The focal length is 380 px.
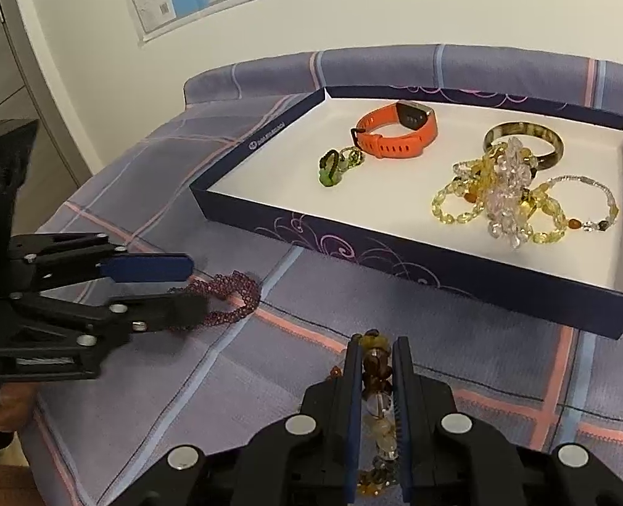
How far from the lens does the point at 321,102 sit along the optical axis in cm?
36.9

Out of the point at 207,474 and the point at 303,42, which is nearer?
the point at 207,474

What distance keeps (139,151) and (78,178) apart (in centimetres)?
104.9

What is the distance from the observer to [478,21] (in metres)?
0.313

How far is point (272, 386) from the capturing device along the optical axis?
172mm

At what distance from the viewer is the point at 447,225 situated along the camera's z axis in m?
0.212

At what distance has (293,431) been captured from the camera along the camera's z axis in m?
0.075

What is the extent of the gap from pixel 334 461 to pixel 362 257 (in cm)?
14.3

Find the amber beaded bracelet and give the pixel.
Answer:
[377, 387]

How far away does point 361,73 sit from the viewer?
416 millimetres

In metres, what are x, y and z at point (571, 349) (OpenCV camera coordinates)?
(0.112, 0.043, 0.133)

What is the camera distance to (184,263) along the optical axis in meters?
0.231

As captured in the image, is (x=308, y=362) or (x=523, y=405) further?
(x=308, y=362)

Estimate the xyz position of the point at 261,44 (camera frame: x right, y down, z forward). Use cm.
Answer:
(-8.6, -31.3, 50.6)

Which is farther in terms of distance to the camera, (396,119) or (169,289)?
(396,119)

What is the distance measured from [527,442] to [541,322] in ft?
0.194

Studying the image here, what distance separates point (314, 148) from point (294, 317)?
181 millimetres

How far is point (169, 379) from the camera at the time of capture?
0.193m
